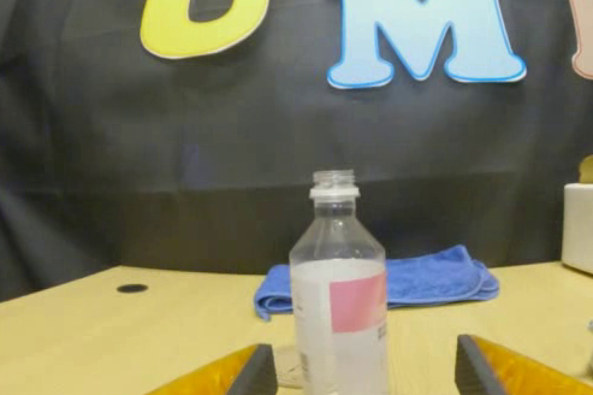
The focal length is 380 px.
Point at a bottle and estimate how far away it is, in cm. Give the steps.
Position in the image: (338, 254)
Endpoints: (292, 303), (386, 299)
Size in the image = √((386 − 292)² + (303 − 299)²) = 94 px
Real size ≈ 5.7 cm
Distance from the camera = focal length × real size ÷ size in the image = 380 × 5.7 ÷ 94 = 23.0 cm
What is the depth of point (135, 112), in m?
0.678
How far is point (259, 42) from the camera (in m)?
0.666
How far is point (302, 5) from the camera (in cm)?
66.3
